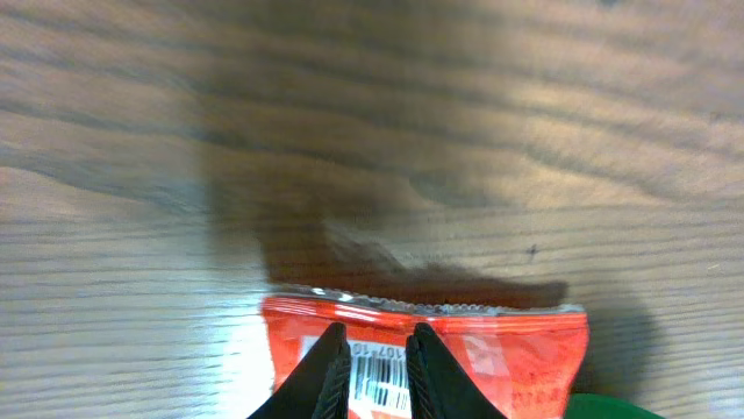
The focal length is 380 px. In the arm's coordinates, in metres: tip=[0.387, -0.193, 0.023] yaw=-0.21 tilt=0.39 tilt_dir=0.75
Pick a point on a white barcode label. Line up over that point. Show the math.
White barcode label: at (378, 385)
Where the gripper would land: (359, 318)
Offset right in the image ≈ 0.005 m
Offset up in the image ≈ -0.017 m
Image right, in the arm's axes = (cos(yaw), sin(yaw)) = (cos(-0.21), sin(-0.21)) = (0.978, -0.208)
Image up, in the arm's axes = (-sin(yaw), cos(yaw)) = (0.208, 0.978)
Move = offset right · image right + offset up · image up = 0.005 · (0.978, -0.208) + (-0.017) · (0.208, 0.978) = (0.001, -0.018) m
New position = tip + move = (0.387, -0.193) + (0.001, -0.018) = (0.388, -0.211) m
Length of the move = √(0.001² + (-0.018)²) = 0.018 m
Lined up before the move (within 0.02 m)? 0.018 < 0.02, so yes
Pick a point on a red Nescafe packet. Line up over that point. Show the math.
Red Nescafe packet: at (517, 348)
Where the gripper would land: (359, 318)
Offset right in the image ≈ 0.052 m
Offset up in the image ≈ -0.014 m
Image right, in the arm's axes = (cos(yaw), sin(yaw)) = (cos(-0.21), sin(-0.21)) = (0.978, -0.208)
Image up, in the arm's axes = (-sin(yaw), cos(yaw)) = (0.208, 0.978)
Move = offset right · image right + offset up · image up = 0.052 · (0.978, -0.208) + (-0.014) · (0.208, 0.978) = (0.048, -0.025) m
New position = tip + move = (0.387, -0.193) + (0.048, -0.025) = (0.435, -0.218) m
Length of the move = √(0.048² + (-0.025)²) = 0.054 m
Lined up before the move (within 0.02 m)? 0.054 ≥ 0.02, so no
